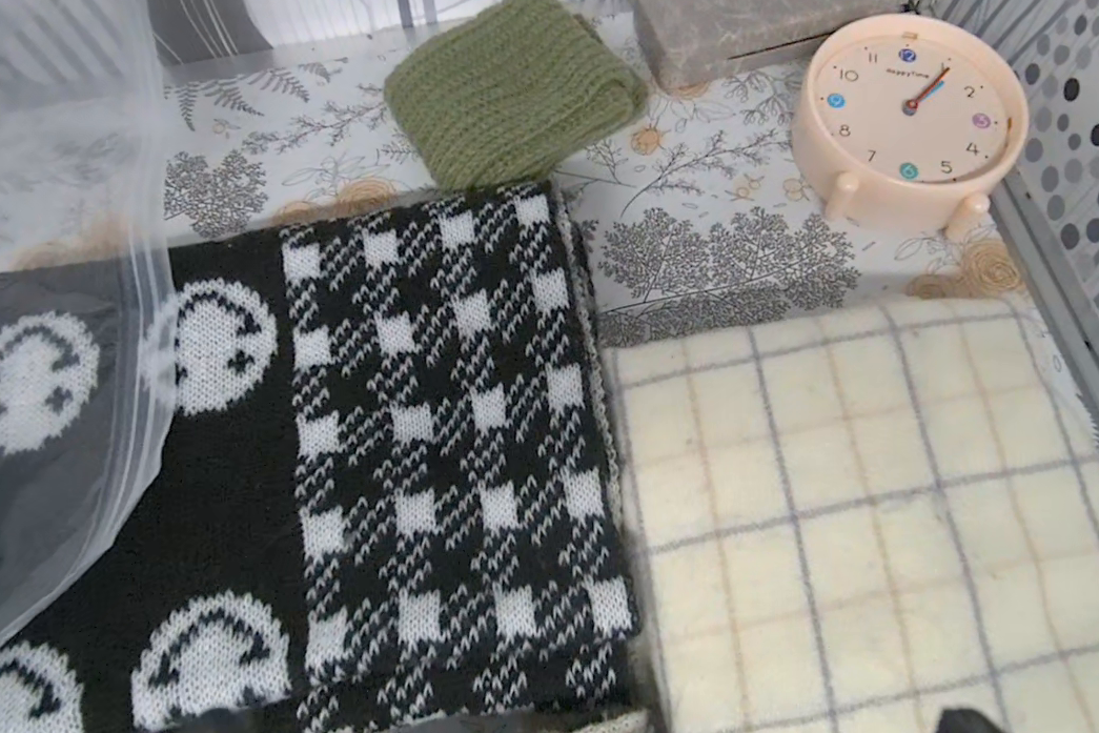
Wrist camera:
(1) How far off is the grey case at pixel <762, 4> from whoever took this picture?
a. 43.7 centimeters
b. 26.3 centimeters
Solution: a
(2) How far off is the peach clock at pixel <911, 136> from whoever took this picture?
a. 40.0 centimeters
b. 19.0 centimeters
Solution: a
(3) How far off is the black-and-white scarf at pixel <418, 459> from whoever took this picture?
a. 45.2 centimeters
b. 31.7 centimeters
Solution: b
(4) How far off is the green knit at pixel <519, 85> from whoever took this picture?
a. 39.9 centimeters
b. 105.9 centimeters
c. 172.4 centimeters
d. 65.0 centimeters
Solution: a
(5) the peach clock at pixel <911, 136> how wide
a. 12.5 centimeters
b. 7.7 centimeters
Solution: a
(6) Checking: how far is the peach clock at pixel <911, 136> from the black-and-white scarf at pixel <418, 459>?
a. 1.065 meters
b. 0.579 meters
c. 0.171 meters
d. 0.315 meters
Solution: d
